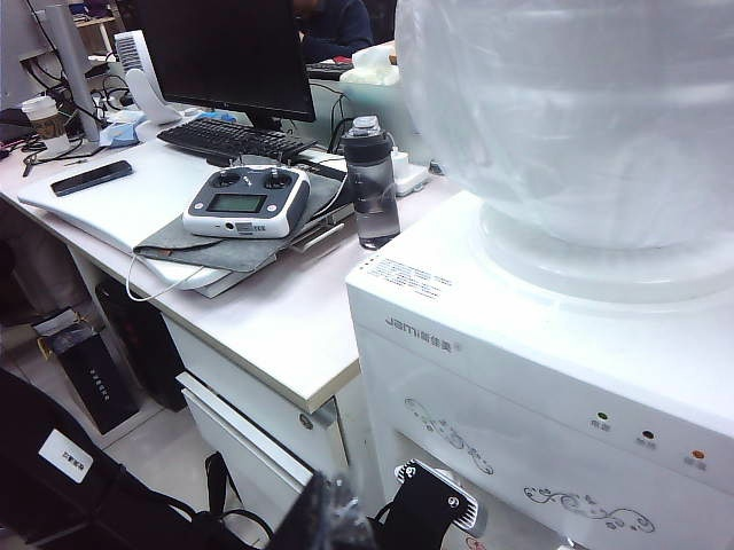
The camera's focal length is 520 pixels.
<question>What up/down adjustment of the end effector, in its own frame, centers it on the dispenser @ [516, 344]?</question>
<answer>Down: 121 mm</answer>
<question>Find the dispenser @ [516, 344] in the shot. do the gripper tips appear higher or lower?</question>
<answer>Lower</answer>
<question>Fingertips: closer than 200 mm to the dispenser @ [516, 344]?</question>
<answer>Nope</answer>
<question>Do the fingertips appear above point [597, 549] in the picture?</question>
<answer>Yep</answer>
